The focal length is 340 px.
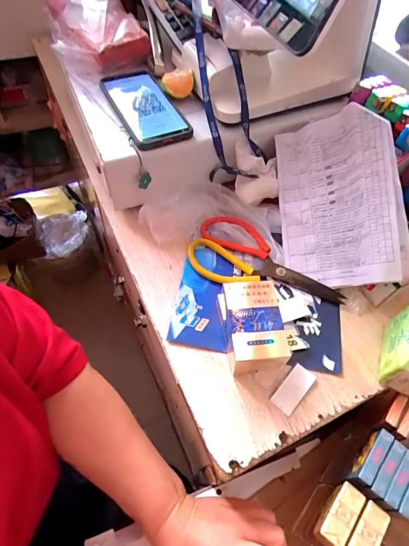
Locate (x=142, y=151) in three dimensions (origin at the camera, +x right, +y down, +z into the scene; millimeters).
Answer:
(-74, -145, 402)

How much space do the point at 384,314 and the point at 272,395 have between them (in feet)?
0.590

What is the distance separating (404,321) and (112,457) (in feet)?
1.094

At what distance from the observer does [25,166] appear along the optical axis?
42.78 inches

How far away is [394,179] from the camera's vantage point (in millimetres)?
368

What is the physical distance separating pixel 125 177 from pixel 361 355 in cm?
34.7

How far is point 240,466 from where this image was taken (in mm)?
314

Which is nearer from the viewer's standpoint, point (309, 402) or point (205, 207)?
point (309, 402)

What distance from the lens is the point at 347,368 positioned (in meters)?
0.370

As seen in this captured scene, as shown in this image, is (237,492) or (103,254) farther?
(103,254)

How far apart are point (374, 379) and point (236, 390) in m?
0.152

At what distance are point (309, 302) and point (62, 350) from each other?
0.929 ft

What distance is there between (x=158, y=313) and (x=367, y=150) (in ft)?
0.992

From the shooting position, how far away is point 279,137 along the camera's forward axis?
452 mm

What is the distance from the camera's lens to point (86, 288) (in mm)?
1209

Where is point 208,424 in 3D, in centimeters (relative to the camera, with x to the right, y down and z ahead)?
(0.4, 15.0, 33.3)

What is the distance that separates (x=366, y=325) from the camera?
401 mm

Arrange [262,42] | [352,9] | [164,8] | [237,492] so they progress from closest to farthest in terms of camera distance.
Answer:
1. [352,9]
2. [262,42]
3. [237,492]
4. [164,8]

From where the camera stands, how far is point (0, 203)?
1.091 meters

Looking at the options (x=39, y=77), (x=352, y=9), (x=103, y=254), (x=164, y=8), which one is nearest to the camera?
(x=352, y=9)

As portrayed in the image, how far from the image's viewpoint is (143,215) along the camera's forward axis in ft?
1.447

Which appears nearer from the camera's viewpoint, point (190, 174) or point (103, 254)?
point (190, 174)

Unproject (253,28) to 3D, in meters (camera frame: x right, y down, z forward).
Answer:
(0.052, -0.260, 0.358)
